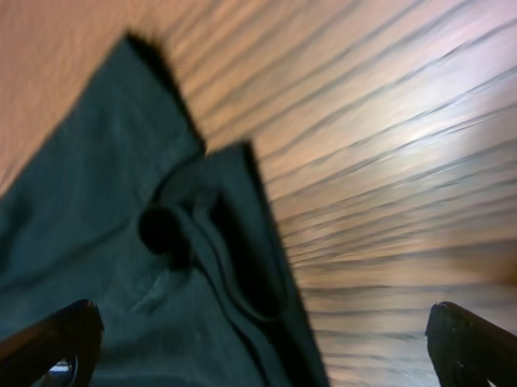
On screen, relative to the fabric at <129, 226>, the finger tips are lower.
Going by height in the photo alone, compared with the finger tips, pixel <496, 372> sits lower.
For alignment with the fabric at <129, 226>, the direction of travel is left.
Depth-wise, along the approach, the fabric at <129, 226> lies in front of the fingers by 3.9 inches.
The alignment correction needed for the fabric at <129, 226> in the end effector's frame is 3.0 inches left and 1.1 inches down.
